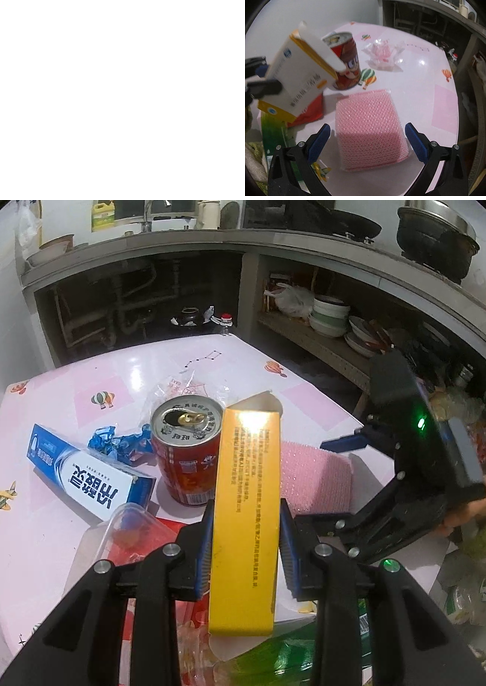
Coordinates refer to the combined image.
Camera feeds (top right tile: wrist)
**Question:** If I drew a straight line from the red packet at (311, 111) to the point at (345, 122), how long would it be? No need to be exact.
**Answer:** 7 centimeters

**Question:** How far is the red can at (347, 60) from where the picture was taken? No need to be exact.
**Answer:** 11 centimeters

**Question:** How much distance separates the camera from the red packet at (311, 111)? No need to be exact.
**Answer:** 14 centimeters

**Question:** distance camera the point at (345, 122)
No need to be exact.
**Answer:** 12 centimeters

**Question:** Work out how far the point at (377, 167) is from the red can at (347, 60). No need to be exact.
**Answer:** 14 centimeters

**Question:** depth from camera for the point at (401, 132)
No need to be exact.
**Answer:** 11 centimeters

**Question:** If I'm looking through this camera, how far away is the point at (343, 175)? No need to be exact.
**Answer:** 10 centimeters

